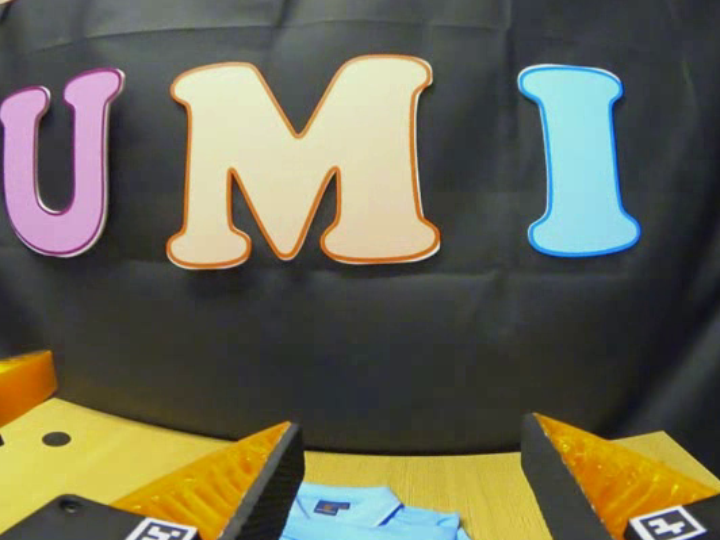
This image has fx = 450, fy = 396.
Kindly provide the distance between the surface at [399, 367] and the surface at [456, 202]. Give it in centimeters. Use a full sentence.
As the crow flies, the surface at [399, 367] to the surface at [456, 202] is 26.1 cm.
Distance of the surface at [439, 355] from camera < 39 cm? (yes/no)
no
Tell me the distance between the surface at [99, 421] and the surface at [176, 440]. Give it in centimeters. Use a full sentence.
The surface at [99, 421] and the surface at [176, 440] are 16.7 cm apart.
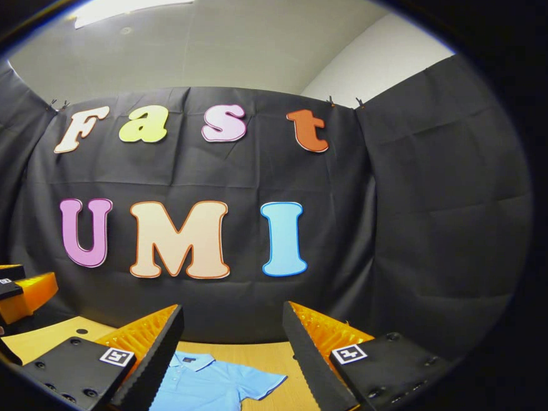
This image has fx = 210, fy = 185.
Kindly provide the distance between the surface at [334, 166] and the table at [272, 361]. Give it in centimeters. Use a full sentence.
As the crow flies, the surface at [334, 166] to the table at [272, 361] is 97.0 cm.
Distance of the table at [272, 361] from camera < 20 cm? (yes/no)
no
Tell me the distance between the surface at [280, 335] and the surface at [388, 284]. Give it in centimeters. Use a full sentence.
The surface at [280, 335] and the surface at [388, 284] are 54.7 cm apart.
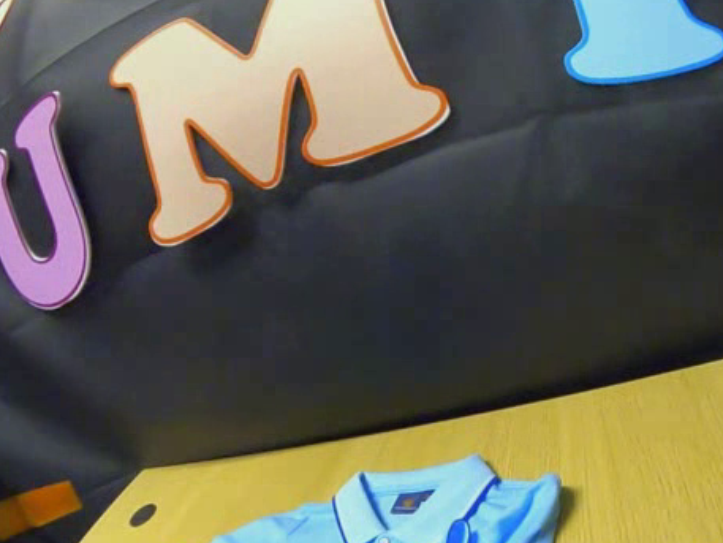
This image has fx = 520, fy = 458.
Kindly provide the distance between the black cloth wall at [503, 250] and the surface at [480, 394]. Give it in centimeters. Use a full sentence.
As the crow flies, the black cloth wall at [503, 250] to the surface at [480, 394] is 18.7 cm.
Distance of the black cloth wall at [503, 250] from camera < 30 cm? (yes/no)
no
Tell me the distance between the surface at [165, 539] and the surface at [280, 46]. Give it in centimeters. Use a full sentence.
The surface at [165, 539] and the surface at [280, 46] are 65.7 cm apart.
